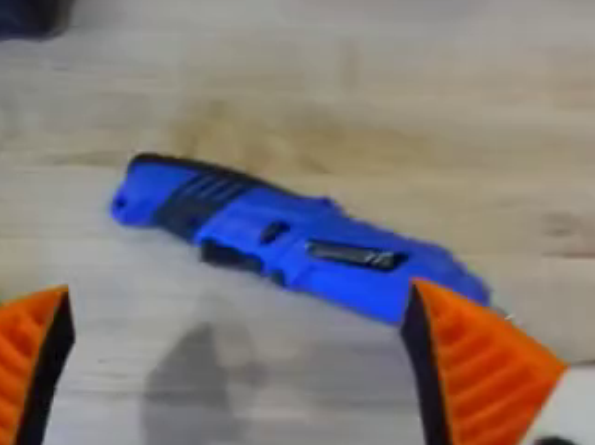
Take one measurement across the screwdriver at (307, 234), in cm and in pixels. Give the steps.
Real size ≈ 5.3 cm
Edge pixels: (288, 288), (320, 198)
Size in the image = √((320 - 288)² + (288 - 198)²) = 96 px
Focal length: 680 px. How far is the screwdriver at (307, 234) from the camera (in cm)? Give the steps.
Distance from the camera = focal length · real size / size in the image = 680 · 5.3 / 96 = 37.5 cm
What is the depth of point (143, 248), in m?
0.392
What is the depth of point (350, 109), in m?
0.406
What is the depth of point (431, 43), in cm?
41.3
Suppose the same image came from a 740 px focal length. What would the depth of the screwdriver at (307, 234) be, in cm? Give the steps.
Distance from the camera = focal length · real size / size in the image = 740 · 5.3 / 96 = 40.9 cm
